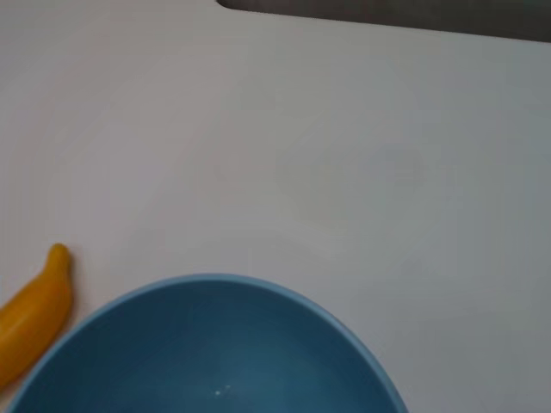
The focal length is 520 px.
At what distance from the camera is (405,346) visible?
0.930 ft

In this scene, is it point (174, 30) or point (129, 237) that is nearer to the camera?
point (129, 237)

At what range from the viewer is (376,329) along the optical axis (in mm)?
293

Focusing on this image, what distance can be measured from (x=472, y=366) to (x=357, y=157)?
0.528ft

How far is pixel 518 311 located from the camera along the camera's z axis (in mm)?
281

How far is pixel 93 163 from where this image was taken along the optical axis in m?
0.434

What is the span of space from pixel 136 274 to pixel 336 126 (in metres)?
0.181

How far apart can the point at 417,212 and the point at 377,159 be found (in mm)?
53

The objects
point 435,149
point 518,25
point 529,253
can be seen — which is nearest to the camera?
point 529,253

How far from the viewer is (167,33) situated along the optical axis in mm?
526

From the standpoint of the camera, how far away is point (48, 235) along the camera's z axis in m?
0.396

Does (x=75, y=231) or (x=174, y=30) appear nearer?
(x=75, y=231)

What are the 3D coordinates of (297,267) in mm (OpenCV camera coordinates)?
(10, 38, 328)

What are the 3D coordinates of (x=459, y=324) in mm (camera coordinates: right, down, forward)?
(96, 63, 284)

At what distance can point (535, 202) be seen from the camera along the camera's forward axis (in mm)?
318

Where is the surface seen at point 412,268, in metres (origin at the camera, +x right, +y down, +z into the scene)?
(0.078, 0.036, 0.310)

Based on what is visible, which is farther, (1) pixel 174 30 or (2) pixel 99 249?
(1) pixel 174 30

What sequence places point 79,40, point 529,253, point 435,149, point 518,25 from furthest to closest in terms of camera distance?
1. point 79,40
2. point 518,25
3. point 435,149
4. point 529,253

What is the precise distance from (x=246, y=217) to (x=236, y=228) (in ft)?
0.036

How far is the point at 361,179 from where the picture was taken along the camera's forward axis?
1.178ft

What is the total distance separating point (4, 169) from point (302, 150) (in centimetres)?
26.4

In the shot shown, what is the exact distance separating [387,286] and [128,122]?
273 millimetres

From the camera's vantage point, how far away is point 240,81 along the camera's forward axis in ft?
1.491
